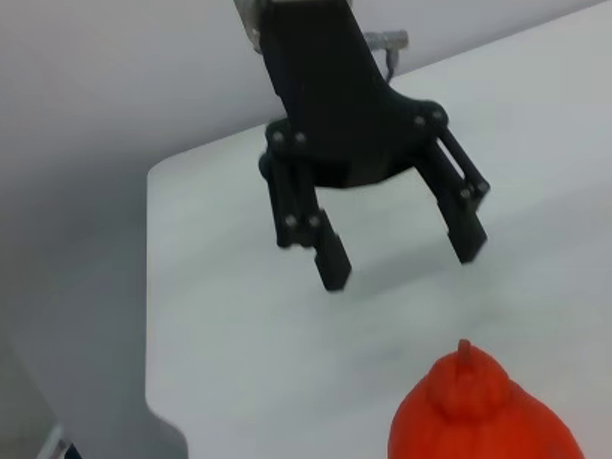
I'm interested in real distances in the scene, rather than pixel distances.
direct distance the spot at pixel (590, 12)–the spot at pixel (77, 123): 50.0cm
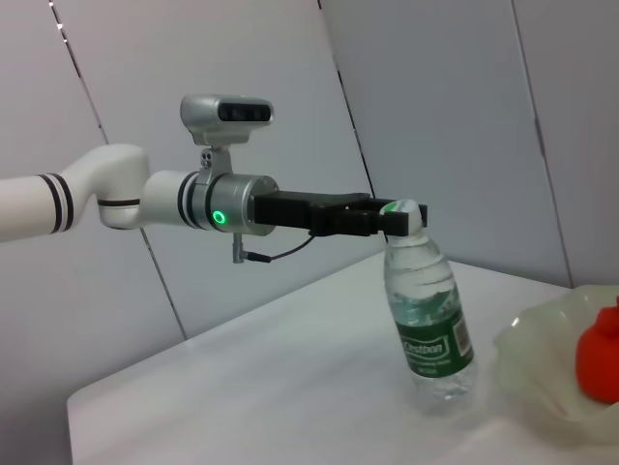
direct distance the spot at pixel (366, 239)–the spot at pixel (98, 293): 46.6cm
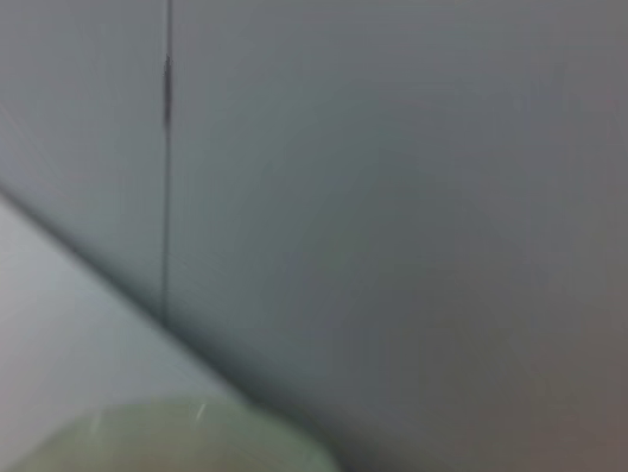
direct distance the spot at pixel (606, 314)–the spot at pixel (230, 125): 25.9cm
